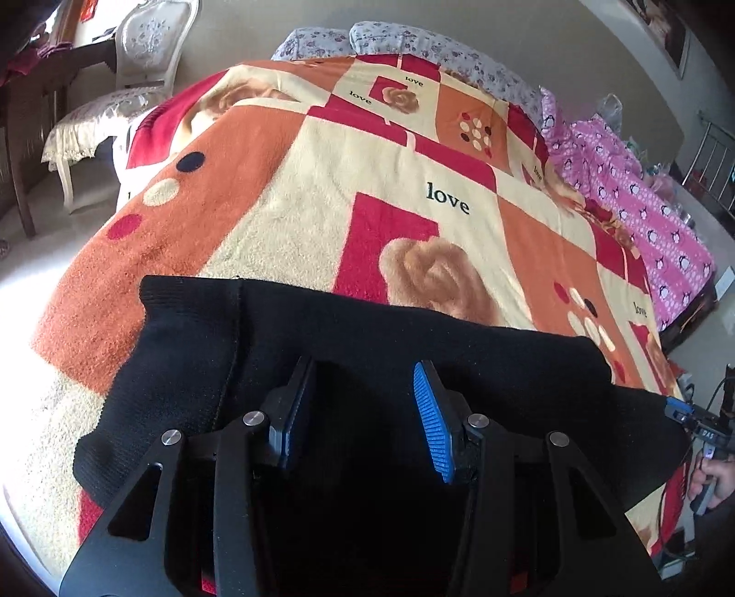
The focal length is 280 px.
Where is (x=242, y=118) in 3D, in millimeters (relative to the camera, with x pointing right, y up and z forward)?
(-137, 206, 252)

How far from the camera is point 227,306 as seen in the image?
112 mm

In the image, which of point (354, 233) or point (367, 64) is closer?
point (354, 233)

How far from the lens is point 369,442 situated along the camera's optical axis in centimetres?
10.3

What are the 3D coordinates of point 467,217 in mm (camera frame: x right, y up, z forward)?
(112, 89, 283)

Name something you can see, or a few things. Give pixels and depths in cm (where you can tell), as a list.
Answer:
- white chair (120,92)
- black pants (368,349): 12.4 cm
- pink penguin quilt (643,216)

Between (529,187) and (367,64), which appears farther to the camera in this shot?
(367,64)

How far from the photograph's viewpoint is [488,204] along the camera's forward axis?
306 mm

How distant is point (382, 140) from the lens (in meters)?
0.291

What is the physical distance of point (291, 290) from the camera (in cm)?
12.9

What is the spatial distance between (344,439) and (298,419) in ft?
0.092

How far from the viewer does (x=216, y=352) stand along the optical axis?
4.02 inches

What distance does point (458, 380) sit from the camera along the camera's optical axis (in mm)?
129

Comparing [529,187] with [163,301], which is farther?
[529,187]

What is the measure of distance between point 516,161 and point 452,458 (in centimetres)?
89.5

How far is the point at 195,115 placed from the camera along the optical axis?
1.092ft

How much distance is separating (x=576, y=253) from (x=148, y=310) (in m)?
0.497

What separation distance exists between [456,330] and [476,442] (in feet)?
0.264
